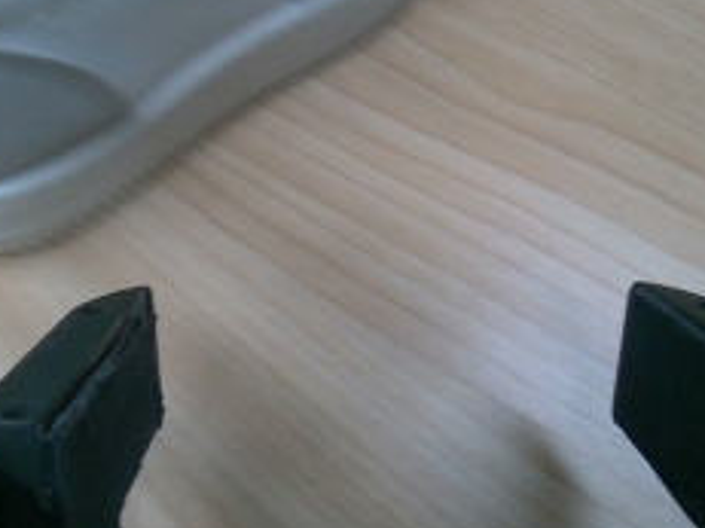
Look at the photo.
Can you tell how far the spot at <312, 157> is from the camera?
approximately 0.148 metres
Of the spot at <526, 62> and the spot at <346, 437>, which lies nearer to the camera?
the spot at <346, 437>
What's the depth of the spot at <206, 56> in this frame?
approximately 0.131 metres
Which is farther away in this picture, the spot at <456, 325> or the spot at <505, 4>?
the spot at <505, 4>
